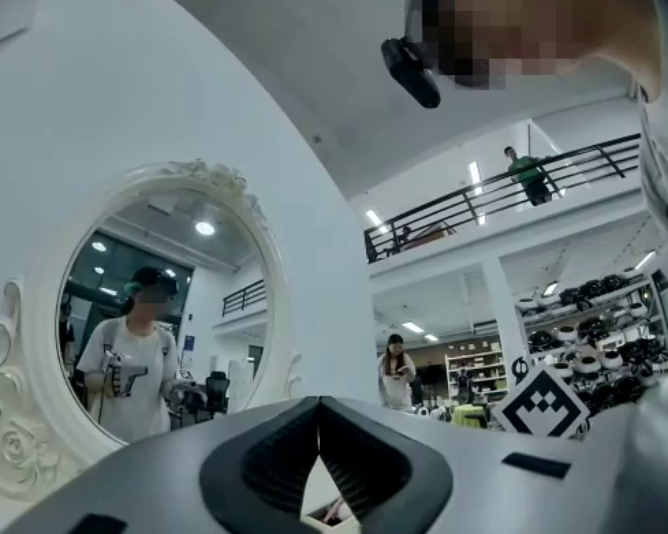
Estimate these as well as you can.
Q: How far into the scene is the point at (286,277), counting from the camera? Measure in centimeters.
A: 57.1 centimeters
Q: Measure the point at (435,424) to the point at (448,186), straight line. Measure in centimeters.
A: 553.0 centimeters
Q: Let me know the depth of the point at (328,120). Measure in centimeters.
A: 391.1 centimeters
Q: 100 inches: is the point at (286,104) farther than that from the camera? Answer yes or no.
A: yes
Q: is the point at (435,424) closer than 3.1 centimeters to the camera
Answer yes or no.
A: no
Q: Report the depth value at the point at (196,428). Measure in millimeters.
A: 56 millimeters
